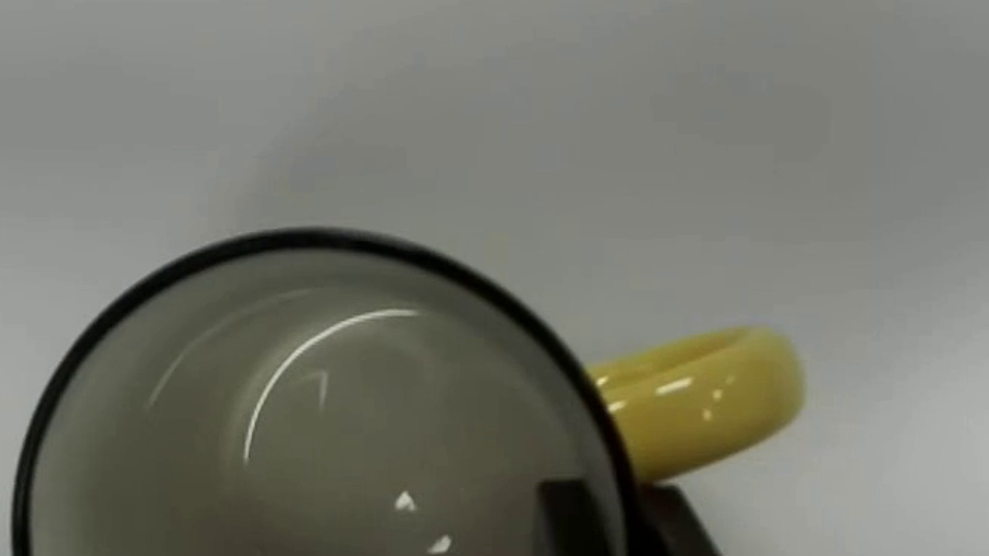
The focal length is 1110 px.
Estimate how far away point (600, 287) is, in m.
0.229
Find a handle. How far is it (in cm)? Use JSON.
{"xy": [710, 398], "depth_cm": 17.7}
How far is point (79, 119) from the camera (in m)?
0.230
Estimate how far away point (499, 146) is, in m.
0.225
